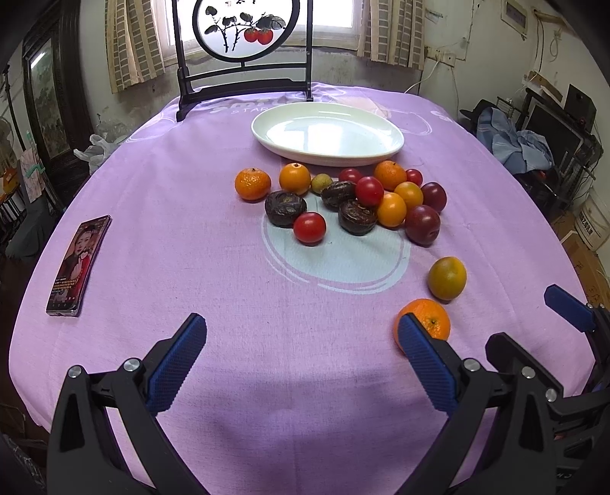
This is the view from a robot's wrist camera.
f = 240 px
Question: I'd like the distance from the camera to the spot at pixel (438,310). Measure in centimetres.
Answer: It's 14.9 centimetres away.

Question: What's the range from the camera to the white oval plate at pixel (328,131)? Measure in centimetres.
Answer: Approximately 38.8 centimetres.

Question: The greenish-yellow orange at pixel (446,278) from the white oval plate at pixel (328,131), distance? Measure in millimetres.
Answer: Roughly 333 millimetres in a straight line.

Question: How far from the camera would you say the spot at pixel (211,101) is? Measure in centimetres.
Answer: The depth is 54.9 centimetres.

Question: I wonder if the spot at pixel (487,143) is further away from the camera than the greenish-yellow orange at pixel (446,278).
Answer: Yes.

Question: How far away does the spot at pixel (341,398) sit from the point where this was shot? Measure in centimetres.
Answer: Close to 14.2 centimetres.

